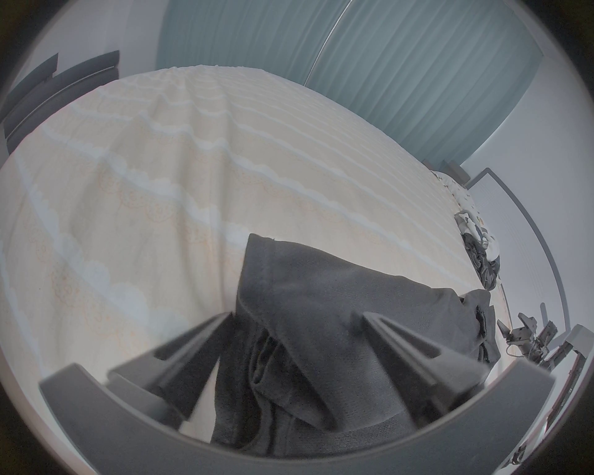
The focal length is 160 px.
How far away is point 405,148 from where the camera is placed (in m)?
1.225

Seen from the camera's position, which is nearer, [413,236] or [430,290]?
[430,290]

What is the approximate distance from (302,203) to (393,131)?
1.595m

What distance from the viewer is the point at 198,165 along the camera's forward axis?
0.115 meters

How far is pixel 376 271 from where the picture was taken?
14.4cm

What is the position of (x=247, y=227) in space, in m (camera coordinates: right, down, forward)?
(-0.034, -0.007, 0.109)

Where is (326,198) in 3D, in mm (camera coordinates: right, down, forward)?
(32, -42, 167)

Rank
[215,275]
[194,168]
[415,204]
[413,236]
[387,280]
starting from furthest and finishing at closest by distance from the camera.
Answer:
[415,204] > [413,236] > [387,280] > [194,168] > [215,275]

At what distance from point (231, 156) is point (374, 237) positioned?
0.561 feet

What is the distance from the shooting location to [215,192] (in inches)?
4.33

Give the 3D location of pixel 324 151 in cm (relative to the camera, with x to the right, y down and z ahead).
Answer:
(4.6, -14.0, 23.8)

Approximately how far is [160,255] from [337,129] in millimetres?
445

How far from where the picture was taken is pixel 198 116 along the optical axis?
0.153 m

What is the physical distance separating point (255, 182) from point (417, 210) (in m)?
0.337

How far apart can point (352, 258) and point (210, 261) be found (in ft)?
0.369

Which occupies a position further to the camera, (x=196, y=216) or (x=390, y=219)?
(x=390, y=219)

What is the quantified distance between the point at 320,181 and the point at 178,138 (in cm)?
16.0

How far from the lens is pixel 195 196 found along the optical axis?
0.331 ft

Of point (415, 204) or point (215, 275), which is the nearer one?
point (215, 275)

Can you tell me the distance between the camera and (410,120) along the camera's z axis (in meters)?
1.005

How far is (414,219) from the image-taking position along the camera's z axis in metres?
0.256

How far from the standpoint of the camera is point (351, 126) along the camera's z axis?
0.491 meters

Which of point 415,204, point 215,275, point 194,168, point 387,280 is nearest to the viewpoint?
point 215,275
